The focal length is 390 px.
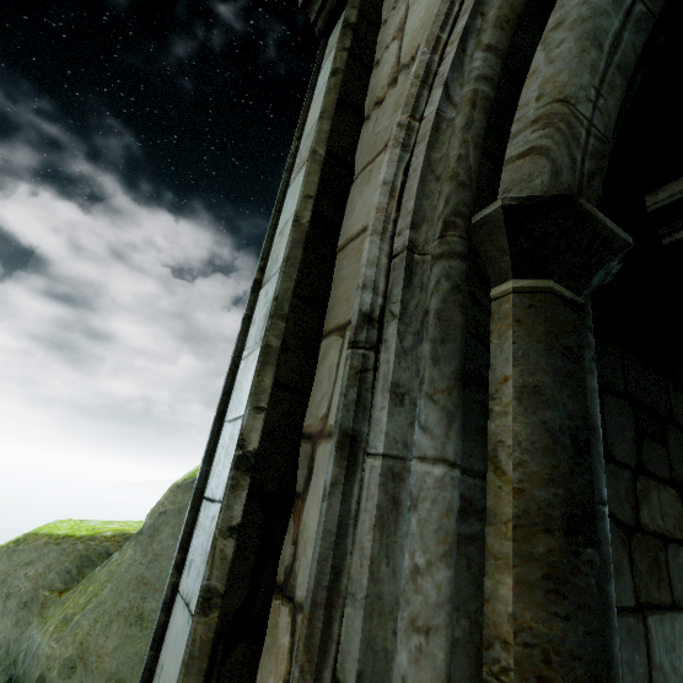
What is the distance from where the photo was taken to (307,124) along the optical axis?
2.25 metres

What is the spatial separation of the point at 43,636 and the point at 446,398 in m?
3.89

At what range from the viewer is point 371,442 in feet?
2.88

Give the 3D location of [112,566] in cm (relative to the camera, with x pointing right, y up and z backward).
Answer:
(-181, -179, -312)

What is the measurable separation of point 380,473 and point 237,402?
896 millimetres

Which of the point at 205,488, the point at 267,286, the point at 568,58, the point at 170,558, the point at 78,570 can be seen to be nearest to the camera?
the point at 568,58

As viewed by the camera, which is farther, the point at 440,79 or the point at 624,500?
the point at 624,500

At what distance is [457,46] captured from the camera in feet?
3.83

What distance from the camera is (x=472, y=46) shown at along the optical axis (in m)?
1.17

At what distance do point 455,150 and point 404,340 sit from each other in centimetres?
52

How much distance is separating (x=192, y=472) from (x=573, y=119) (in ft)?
12.0

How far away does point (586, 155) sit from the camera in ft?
3.36

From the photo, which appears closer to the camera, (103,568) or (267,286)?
(267,286)

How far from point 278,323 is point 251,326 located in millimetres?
491

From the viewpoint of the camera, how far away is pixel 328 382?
1235 millimetres

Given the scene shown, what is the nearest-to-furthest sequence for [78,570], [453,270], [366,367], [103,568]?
[453,270]
[366,367]
[103,568]
[78,570]

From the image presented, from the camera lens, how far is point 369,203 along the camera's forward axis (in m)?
1.43

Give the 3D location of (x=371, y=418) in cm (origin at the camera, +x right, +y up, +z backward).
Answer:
(7, -18, -91)

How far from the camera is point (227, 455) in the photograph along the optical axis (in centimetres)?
143

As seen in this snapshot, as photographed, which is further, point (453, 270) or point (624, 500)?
point (624, 500)

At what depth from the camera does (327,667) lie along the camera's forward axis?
731 mm

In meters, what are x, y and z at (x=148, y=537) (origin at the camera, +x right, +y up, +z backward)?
(-1.53, -1.56, -3.13)

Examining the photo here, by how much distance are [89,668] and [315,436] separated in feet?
9.56
